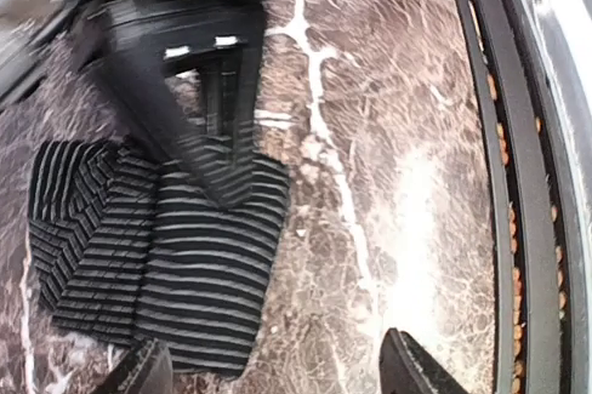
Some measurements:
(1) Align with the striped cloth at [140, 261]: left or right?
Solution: left
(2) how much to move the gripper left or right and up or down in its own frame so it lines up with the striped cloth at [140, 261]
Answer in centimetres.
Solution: 5.5 left, then 2.6 down
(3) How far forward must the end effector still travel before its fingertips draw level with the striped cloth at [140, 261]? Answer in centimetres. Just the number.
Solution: 6.4
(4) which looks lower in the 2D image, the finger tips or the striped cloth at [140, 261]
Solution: the finger tips
